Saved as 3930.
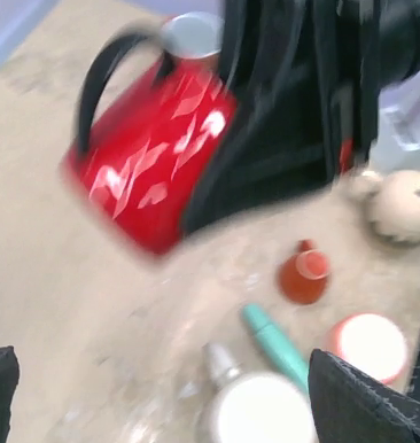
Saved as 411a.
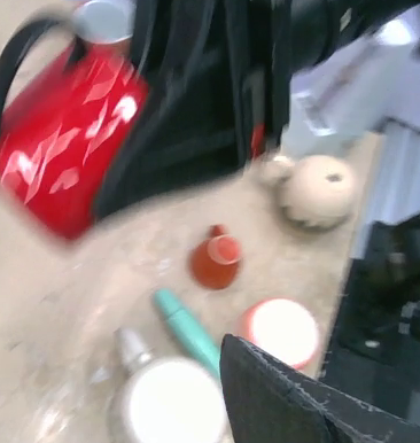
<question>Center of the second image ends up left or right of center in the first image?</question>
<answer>right</answer>
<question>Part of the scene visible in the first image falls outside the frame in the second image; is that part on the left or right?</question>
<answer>left</answer>
